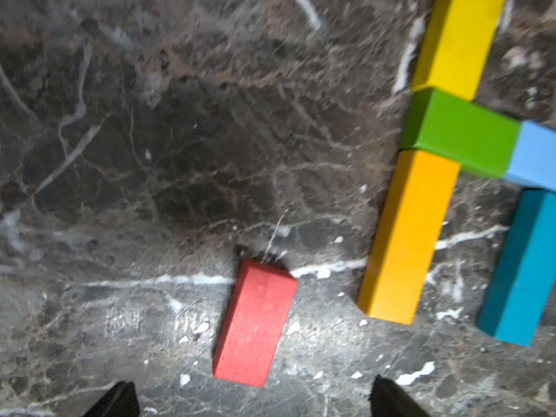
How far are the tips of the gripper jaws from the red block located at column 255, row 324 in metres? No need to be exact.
Approximately 0.06 meters.
